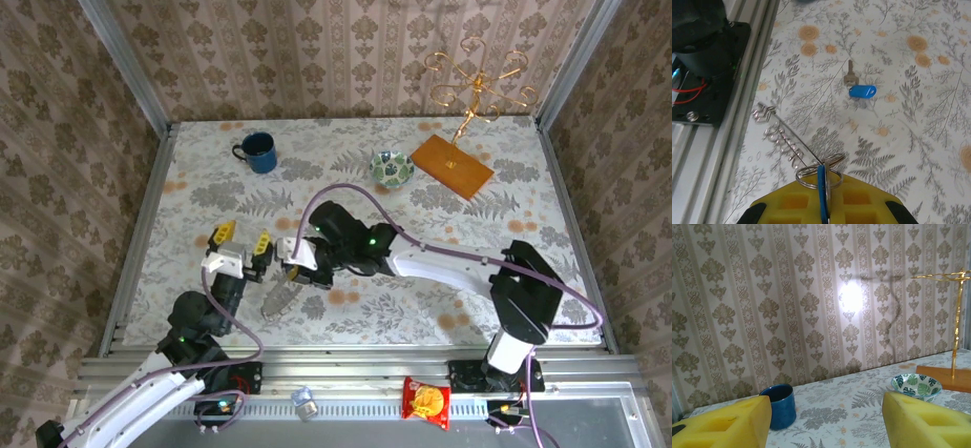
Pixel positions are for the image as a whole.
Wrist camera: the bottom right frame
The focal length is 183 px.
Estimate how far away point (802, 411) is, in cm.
52.1
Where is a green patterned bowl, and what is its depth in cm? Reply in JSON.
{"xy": [916, 386], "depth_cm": 53.2}
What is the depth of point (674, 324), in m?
0.554
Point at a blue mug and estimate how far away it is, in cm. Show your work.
Location: (778, 405)
Endpoints: (774, 385), (787, 427)
Size in the image = √((787 − 774)² + (427 − 385)²) = 44 px
Actual size ≈ 11.4 cm
Depth = focal length × actual size ÷ size in the image = 183 × 11.4 ÷ 44 = 47.4 cm
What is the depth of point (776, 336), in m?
0.636
